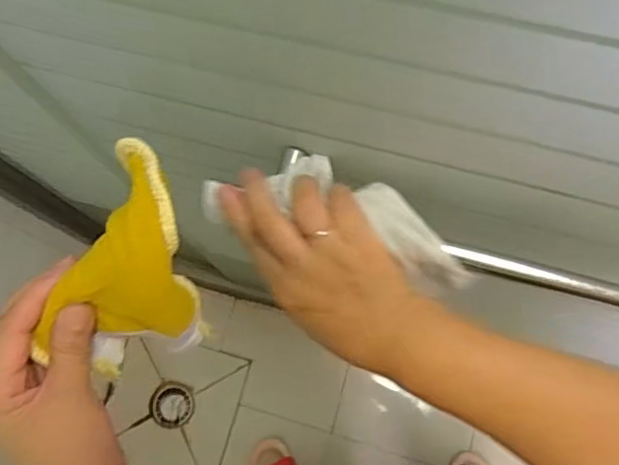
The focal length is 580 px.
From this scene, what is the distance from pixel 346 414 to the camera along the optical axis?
1259 mm

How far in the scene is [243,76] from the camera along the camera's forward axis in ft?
1.113

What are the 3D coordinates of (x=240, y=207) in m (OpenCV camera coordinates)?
(-0.045, -0.017, 0.383)

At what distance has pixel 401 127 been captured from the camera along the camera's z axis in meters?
0.350

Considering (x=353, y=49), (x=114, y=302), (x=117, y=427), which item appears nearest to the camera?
(x=353, y=49)

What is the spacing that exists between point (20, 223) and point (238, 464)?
68.6 centimetres

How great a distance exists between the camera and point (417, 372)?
1.182 ft

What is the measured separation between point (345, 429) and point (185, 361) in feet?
1.263

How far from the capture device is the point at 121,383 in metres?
1.275

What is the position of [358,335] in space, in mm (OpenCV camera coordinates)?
(31, 66, 370)

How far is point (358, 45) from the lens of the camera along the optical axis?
0.274 m

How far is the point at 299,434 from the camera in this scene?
4.143 ft

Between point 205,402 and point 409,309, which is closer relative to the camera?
point 409,309

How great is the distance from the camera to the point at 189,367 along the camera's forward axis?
130.7cm

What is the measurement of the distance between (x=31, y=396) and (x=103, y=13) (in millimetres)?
210

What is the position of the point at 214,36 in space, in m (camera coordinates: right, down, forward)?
(-0.051, -0.104, 0.308)

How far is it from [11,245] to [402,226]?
0.774m

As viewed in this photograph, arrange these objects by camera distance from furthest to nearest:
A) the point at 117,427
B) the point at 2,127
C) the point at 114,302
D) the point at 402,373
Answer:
the point at 117,427 → the point at 2,127 → the point at 402,373 → the point at 114,302

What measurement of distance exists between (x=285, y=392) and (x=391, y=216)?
3.211ft

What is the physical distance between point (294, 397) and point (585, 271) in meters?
0.900

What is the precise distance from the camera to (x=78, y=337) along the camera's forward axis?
1.022 feet

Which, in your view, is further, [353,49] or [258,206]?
[258,206]

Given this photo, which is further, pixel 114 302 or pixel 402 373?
pixel 402 373
